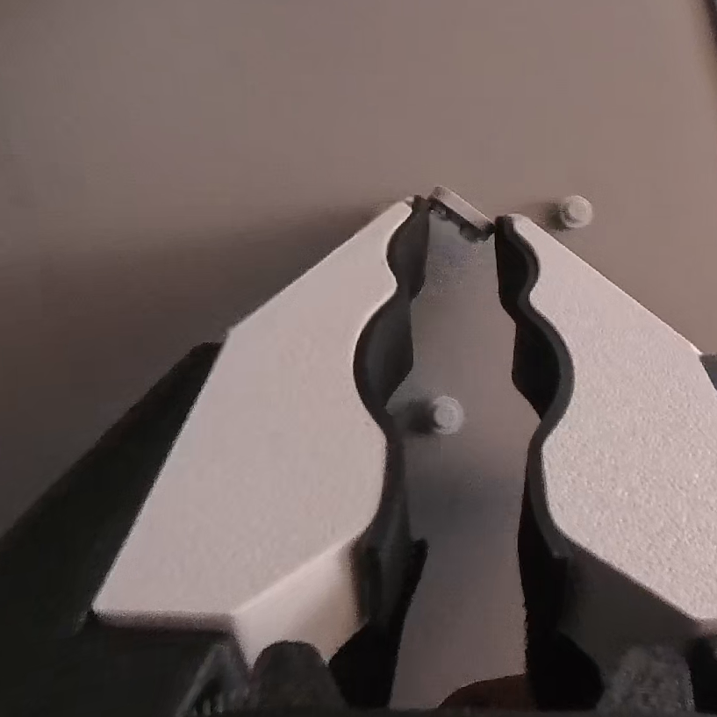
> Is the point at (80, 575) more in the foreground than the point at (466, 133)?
yes
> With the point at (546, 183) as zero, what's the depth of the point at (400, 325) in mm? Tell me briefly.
Estimated -52 millimeters.
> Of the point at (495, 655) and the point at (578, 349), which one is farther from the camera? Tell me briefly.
The point at (495, 655).
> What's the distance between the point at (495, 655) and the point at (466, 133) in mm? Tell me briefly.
Close to 114 millimeters.
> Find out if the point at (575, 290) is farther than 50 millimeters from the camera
yes
